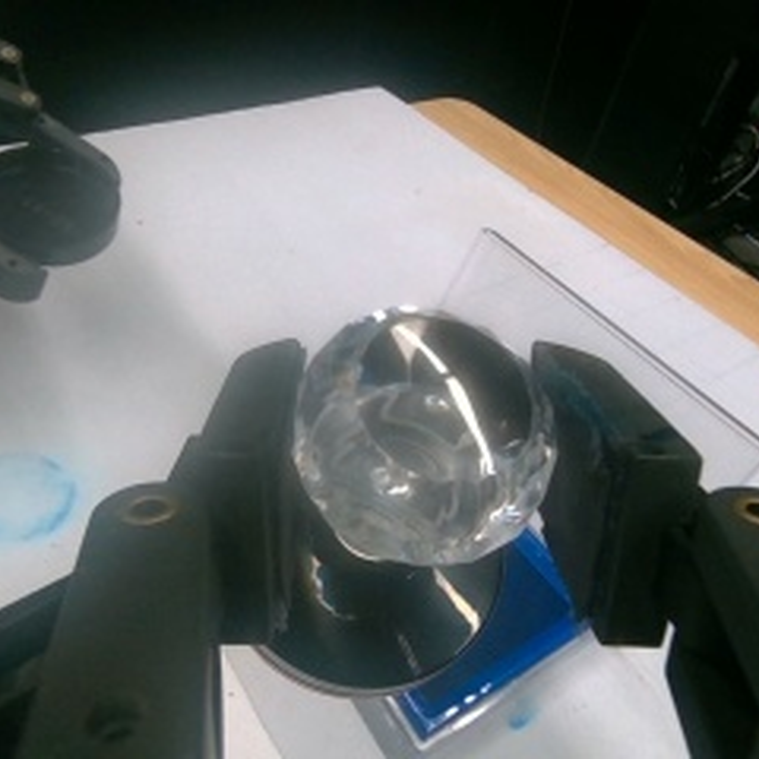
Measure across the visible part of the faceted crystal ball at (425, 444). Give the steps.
True size ≈ 3.4 cm
Edge pixels: (425, 314), (425, 564)
Size in pixels = 564 - 314 = 250 px
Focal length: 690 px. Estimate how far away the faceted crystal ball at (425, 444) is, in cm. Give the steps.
Distance = focal length * true size / size in pixels = 690 * 3.4 / 250 = 9.4 cm
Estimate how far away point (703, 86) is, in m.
1.391
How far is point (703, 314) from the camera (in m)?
0.419
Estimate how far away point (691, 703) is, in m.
0.070
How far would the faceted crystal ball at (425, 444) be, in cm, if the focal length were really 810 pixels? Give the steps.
Distance = focal length * true size / size in pixels = 810 * 3.4 / 250 = 11.0 cm
